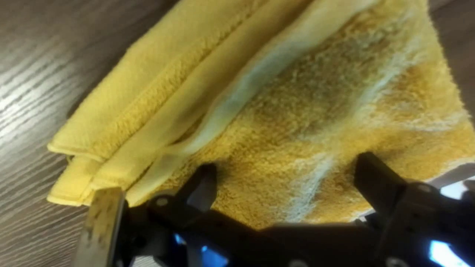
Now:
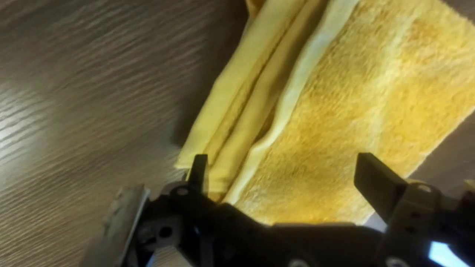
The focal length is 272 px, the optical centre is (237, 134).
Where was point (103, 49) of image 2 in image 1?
out of view
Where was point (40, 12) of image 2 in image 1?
out of view
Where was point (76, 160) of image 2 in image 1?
out of view
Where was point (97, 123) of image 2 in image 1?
out of view
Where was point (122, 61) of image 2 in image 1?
out of view
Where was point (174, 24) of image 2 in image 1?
out of view
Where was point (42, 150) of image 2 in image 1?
out of view
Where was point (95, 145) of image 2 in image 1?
out of view
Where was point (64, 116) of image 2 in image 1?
out of view
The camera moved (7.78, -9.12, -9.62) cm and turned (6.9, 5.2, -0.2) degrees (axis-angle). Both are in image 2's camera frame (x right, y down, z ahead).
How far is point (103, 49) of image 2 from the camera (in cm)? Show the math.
Match in image 1: out of view, so can't triangulate
Depth ~ 13.5 cm
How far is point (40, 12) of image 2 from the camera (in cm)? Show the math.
Match in image 1: out of view, so can't triangulate
Depth ~ 12.1 cm
